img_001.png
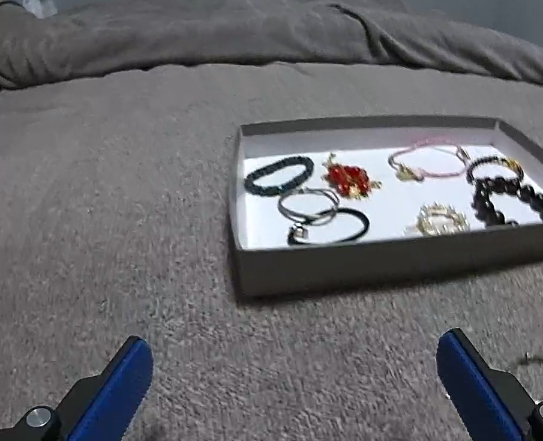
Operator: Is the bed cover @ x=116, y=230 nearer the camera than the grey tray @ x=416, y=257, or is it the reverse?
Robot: grey tray
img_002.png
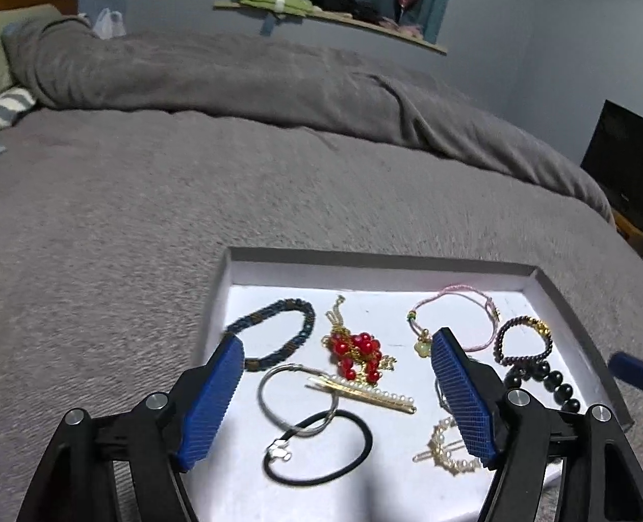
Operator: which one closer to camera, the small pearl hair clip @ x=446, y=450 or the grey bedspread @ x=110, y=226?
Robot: small pearl hair clip
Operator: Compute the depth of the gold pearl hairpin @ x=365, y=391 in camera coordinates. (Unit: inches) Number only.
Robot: 7.1
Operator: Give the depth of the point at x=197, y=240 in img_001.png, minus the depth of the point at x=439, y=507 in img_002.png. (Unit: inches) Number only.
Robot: 5.0
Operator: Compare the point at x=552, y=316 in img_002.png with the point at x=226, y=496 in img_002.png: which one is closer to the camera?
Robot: point at x=226, y=496 in img_002.png
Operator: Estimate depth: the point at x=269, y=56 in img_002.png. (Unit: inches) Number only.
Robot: 27.8
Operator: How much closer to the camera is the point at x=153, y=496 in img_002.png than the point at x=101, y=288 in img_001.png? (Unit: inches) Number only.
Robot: 6.7
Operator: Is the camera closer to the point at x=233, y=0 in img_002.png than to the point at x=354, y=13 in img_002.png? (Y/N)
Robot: Y
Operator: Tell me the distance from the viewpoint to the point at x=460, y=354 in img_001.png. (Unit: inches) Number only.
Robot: 3.5
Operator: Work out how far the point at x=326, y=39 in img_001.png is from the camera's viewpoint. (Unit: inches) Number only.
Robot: 26.9
